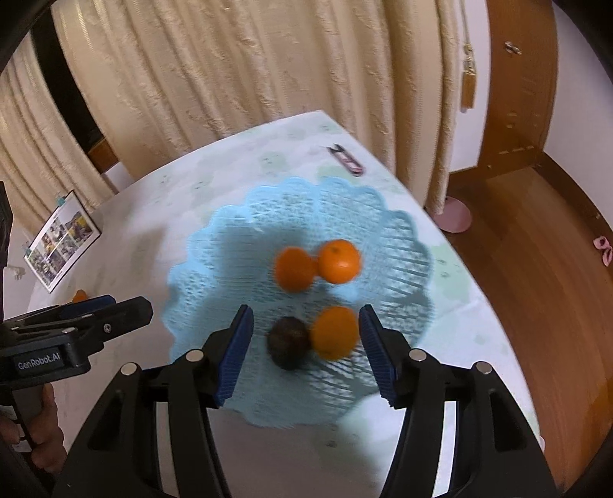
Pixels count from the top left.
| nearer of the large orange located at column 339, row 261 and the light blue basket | the large orange |
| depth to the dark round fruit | 16.1 cm |
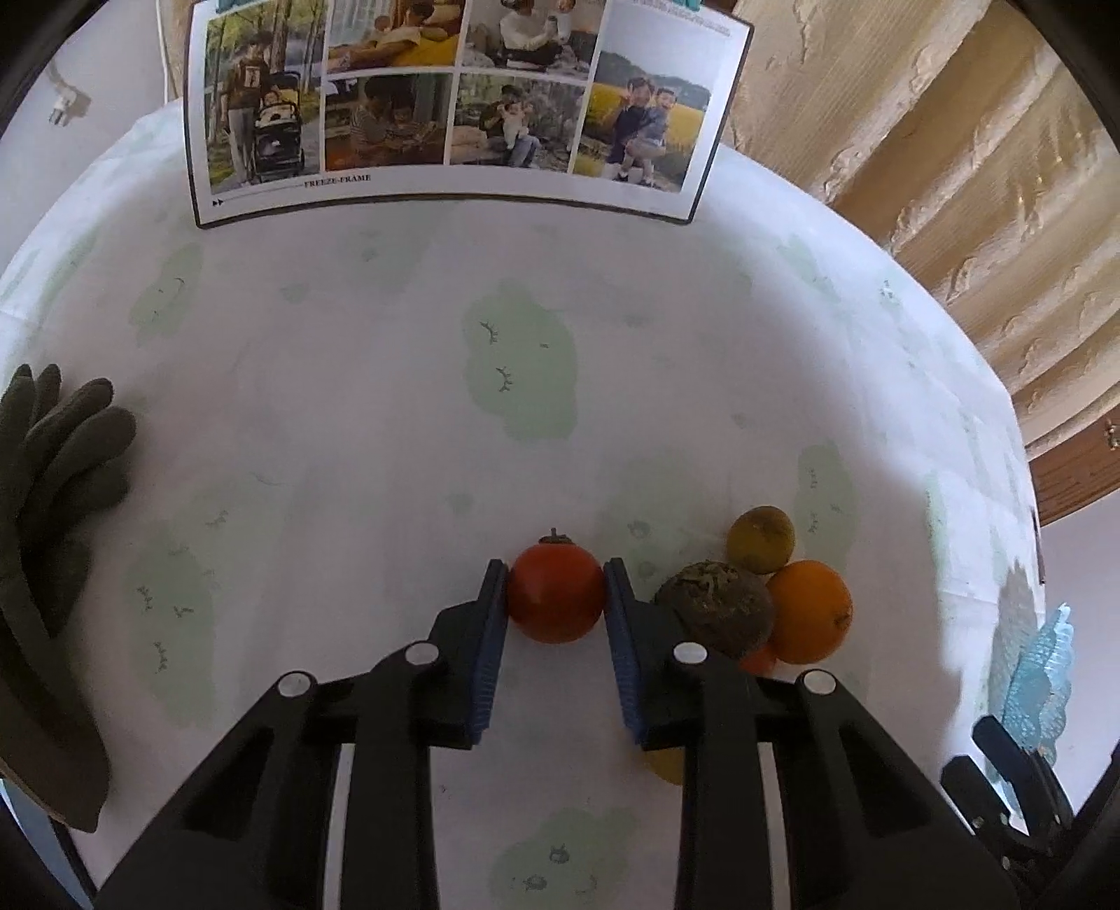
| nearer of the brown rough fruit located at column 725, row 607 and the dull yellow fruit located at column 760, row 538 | the brown rough fruit |
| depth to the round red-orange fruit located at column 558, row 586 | 10.9 cm |
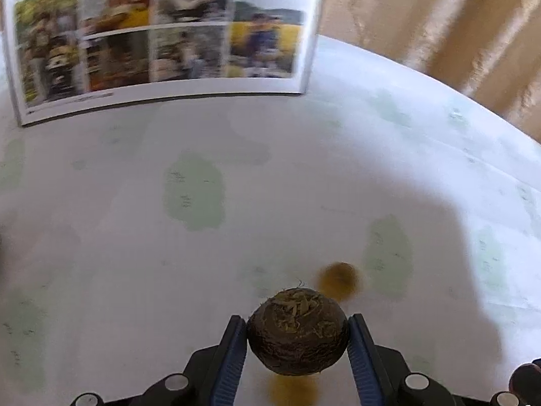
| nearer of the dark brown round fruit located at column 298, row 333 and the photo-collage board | the dark brown round fruit |
